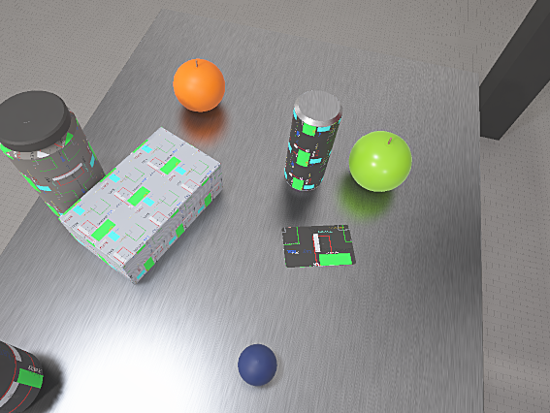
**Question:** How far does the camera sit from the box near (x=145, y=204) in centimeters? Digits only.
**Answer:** 44.5

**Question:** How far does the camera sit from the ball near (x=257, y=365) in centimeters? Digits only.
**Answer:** 38.4

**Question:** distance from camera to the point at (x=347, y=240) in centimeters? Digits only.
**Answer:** 50.2

